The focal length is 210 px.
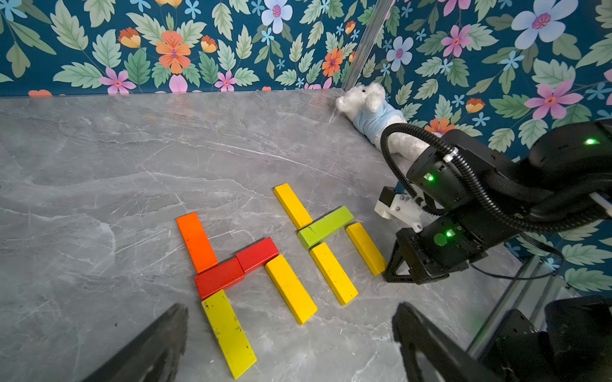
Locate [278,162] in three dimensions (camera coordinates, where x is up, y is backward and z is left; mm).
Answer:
(61, -474, 39)

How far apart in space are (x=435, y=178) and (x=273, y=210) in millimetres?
257

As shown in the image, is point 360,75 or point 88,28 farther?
point 360,75

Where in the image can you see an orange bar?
(196, 242)

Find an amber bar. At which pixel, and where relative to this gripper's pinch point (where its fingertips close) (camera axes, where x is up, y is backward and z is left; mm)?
[290, 288], offset (-79, -212, 7)

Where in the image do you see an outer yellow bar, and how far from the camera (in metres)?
[366,248], 0.387 metres

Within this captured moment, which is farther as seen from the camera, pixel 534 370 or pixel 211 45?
pixel 211 45

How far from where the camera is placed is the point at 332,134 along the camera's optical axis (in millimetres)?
607

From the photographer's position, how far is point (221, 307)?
270 millimetres

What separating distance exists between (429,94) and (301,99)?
1.256 ft

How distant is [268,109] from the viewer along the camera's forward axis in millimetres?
593

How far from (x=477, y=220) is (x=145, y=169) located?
1.575 ft

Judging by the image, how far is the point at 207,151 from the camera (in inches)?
17.12

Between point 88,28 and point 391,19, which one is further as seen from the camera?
point 391,19

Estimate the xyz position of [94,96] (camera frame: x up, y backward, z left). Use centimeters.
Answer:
(18.5, -44.0, 41.4)

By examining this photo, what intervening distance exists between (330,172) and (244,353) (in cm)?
36.4

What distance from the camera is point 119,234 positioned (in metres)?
0.30

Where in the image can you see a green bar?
[325, 226]

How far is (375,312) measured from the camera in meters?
0.34

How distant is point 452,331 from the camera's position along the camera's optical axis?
1.154ft

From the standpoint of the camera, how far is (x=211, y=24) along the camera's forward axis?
19.20 inches

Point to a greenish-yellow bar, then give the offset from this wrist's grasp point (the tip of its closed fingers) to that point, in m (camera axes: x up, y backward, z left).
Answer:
(229, 332), offset (-0.108, -0.162, 0.080)
